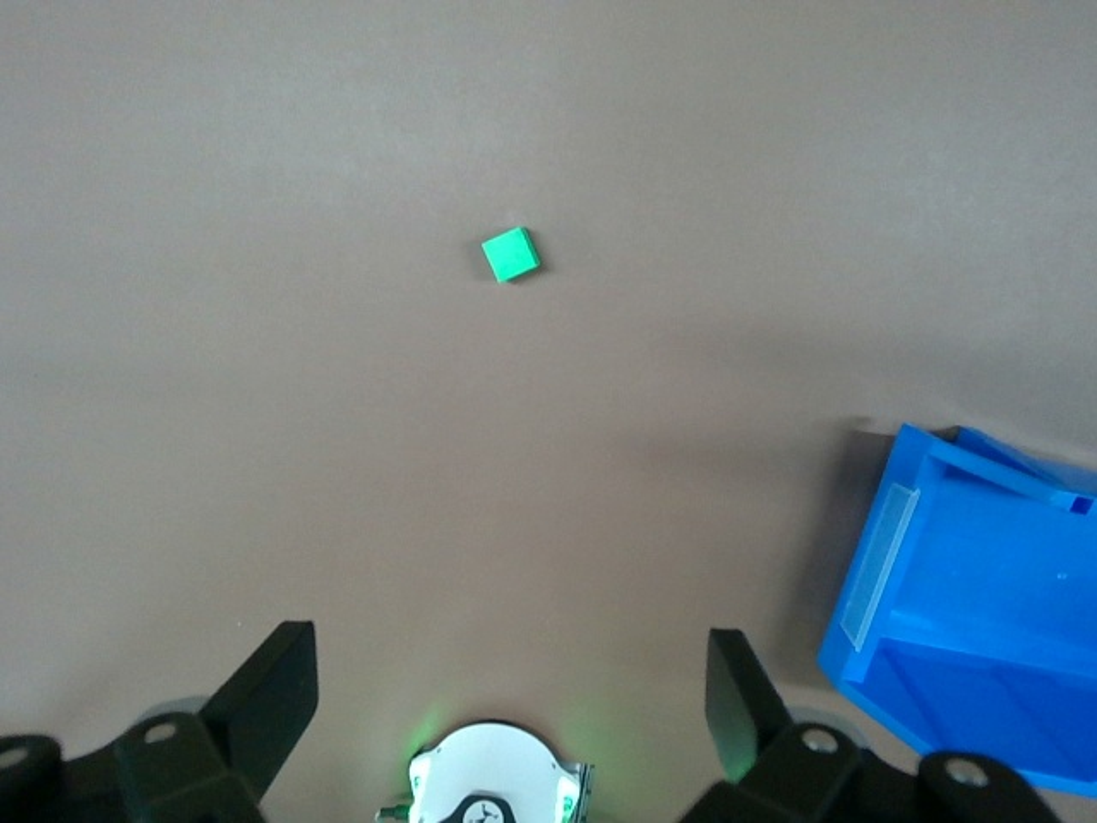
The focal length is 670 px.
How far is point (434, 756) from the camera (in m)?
0.702
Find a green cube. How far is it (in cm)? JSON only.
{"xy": [511, 256], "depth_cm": 54.0}
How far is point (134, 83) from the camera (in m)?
0.555
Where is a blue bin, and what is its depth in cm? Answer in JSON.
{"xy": [962, 633], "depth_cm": 63.2}
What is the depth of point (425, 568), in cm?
65.9
